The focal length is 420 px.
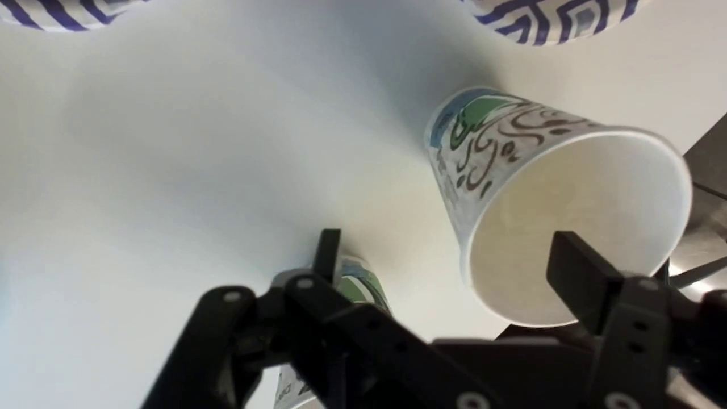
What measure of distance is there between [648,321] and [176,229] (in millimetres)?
244

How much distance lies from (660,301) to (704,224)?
1.566 meters

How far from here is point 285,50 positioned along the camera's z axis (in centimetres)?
21.5

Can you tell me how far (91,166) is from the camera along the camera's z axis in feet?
0.760

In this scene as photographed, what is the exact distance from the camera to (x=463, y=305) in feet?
1.059

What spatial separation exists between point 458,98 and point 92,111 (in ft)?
0.639

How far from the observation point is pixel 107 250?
25.9cm

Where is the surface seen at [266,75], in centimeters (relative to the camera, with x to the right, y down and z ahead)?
(-5.2, -6.9, 22.0)

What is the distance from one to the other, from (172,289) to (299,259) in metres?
0.088

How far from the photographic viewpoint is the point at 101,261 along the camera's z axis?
0.263 m

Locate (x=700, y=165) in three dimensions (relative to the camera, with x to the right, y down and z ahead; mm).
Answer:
(978, -118, 1217)

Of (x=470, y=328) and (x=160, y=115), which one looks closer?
(x=160, y=115)

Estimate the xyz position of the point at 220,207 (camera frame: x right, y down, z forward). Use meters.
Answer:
(-0.088, 0.001, 0.255)

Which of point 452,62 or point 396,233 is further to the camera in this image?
point 396,233

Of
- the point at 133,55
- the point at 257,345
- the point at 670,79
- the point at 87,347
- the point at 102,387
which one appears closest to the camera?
the point at 257,345

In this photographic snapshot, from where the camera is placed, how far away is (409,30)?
0.219 metres

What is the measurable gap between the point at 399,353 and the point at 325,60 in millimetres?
175

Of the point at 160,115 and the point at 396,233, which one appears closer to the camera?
the point at 160,115

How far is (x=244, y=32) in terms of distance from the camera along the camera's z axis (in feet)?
0.683

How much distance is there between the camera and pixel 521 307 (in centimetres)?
17.7

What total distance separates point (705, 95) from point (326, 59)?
0.238 metres

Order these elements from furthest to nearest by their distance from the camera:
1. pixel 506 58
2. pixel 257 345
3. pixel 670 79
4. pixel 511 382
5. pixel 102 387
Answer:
pixel 102 387, pixel 670 79, pixel 506 58, pixel 257 345, pixel 511 382

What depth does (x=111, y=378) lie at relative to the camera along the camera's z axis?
314mm
